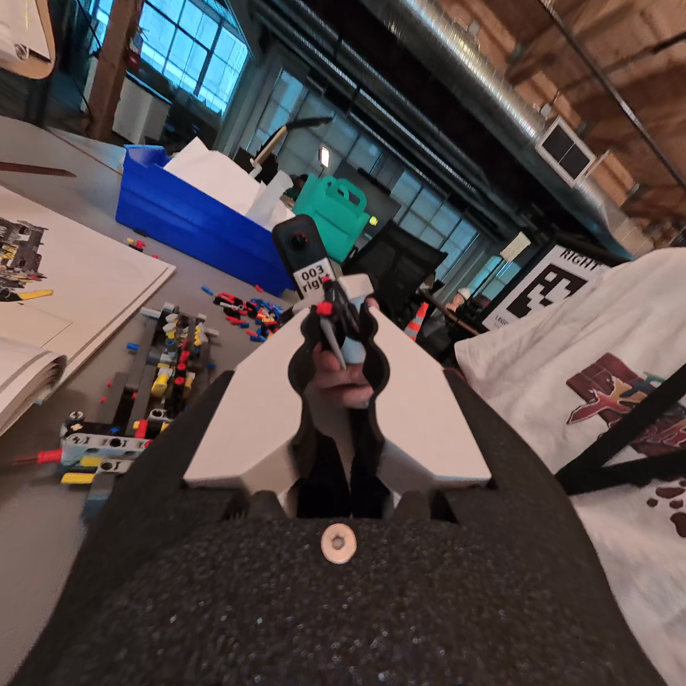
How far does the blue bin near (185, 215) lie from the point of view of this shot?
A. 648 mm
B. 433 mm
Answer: B
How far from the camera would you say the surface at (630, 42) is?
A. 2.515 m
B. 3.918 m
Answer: A
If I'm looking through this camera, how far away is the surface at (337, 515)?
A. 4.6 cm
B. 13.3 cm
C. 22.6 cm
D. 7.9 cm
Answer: C
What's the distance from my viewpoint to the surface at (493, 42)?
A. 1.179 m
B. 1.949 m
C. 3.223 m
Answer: C
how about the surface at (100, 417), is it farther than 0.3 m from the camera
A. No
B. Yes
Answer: A
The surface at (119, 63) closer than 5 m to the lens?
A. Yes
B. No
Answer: A
